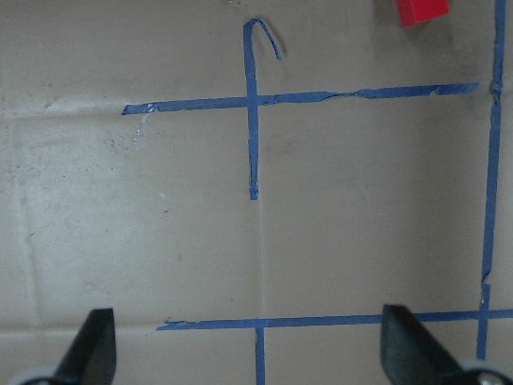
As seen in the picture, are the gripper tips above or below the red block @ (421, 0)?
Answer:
In the picture, the gripper tips are below the red block @ (421, 0).
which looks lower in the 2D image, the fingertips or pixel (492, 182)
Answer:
The fingertips are lower in the 2D image.
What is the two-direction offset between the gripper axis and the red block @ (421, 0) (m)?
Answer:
Move the gripper 0.171 metres to the right and 0.171 metres up.
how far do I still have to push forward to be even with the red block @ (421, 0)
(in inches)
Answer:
It's 9.7 inches.
